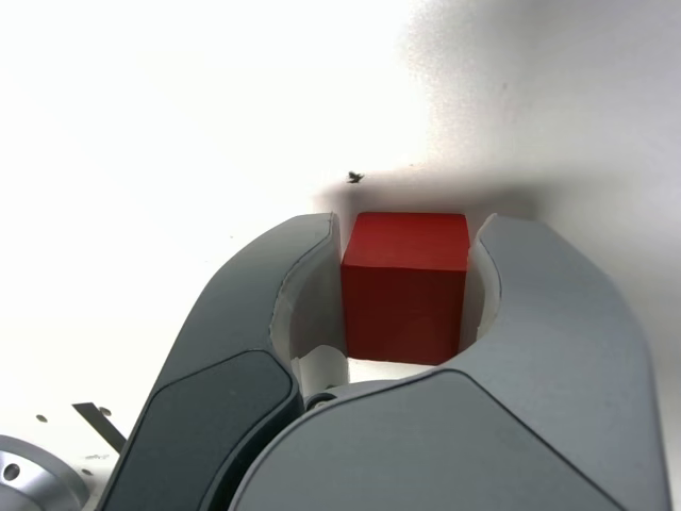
range to the red cube near <404, 289> (cm):
12
the surface at <483, 182> depth (from camera) (cm):
15
measured depth of the surface at <454, 111> (cm):
14
depth to the surface at <140, 122> (cm):
16
the surface at <119, 424> distance from lens (cm):
28
the surface at <417, 312> depth from viewpoint (cm):
12
